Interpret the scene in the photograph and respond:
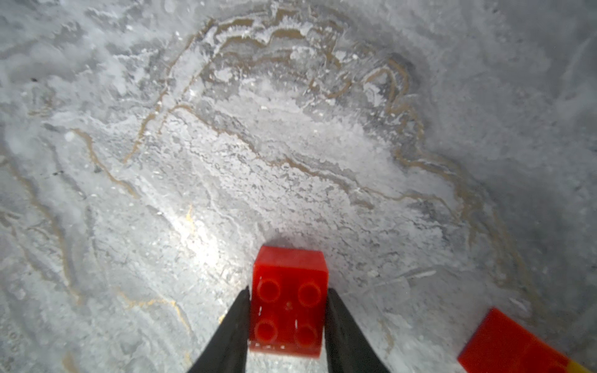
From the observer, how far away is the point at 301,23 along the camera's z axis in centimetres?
9.7

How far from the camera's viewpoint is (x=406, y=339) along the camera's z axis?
0.106 meters

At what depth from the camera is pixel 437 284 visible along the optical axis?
0.104 metres

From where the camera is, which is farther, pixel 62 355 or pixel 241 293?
pixel 62 355

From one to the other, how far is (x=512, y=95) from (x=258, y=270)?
138 mm

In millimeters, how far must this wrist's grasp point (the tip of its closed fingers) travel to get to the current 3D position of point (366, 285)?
39

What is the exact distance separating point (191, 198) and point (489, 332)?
0.514ft

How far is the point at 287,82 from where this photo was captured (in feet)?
0.325

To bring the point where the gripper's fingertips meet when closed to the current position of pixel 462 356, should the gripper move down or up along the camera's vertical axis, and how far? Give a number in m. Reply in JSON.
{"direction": "down", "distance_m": 0.031}

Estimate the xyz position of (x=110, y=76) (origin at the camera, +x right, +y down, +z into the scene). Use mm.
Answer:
(-87, -48, 101)

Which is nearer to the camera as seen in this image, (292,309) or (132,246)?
(292,309)

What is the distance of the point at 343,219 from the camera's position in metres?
0.103

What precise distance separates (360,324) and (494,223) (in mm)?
80

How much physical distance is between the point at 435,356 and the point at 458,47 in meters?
0.141

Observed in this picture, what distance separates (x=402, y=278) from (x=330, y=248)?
0.126 feet

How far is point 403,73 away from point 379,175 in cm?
4.6

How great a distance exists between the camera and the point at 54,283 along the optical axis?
0.361 feet

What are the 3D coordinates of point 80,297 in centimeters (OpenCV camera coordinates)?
(-11.0, 5.7, 11.0)

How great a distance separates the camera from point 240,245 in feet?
0.344

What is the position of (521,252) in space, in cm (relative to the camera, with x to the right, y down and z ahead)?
(11.3, 3.2, 10.2)

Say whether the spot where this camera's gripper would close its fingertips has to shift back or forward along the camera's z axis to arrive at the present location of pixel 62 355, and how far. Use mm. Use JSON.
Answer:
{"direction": "forward", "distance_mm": 17}

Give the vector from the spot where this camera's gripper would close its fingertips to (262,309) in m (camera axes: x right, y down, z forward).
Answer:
(-0.012, -0.002, -0.009)

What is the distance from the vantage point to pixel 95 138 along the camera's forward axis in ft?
0.341

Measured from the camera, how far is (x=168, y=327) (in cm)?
10.9
